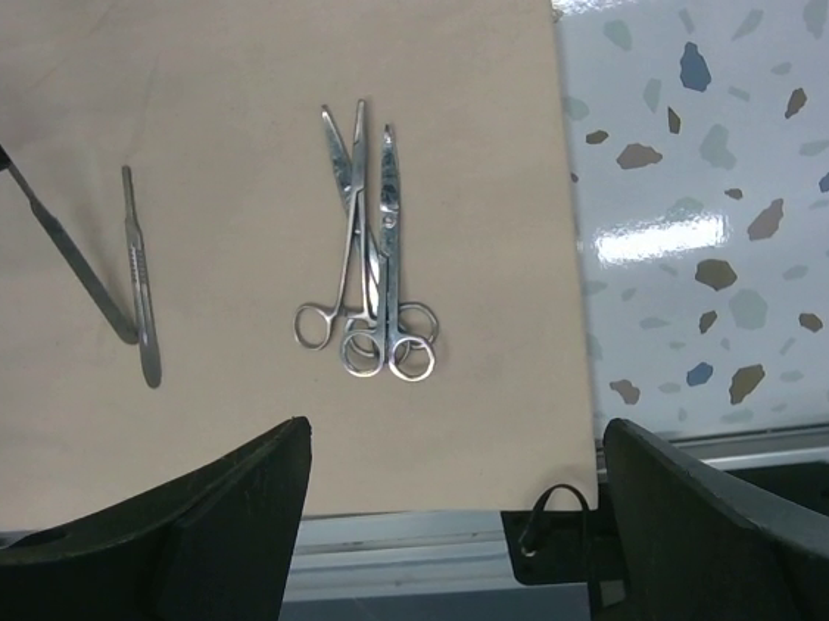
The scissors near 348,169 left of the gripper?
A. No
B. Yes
B. Yes
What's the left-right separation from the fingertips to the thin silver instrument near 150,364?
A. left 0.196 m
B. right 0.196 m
A. left 0.196 m
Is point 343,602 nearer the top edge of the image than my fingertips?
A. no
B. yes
A. no
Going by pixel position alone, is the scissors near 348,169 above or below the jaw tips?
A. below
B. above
B. above
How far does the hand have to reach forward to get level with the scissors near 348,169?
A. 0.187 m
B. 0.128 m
A. 0.187 m
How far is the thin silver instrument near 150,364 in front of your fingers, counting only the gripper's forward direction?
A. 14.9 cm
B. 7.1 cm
A. 14.9 cm
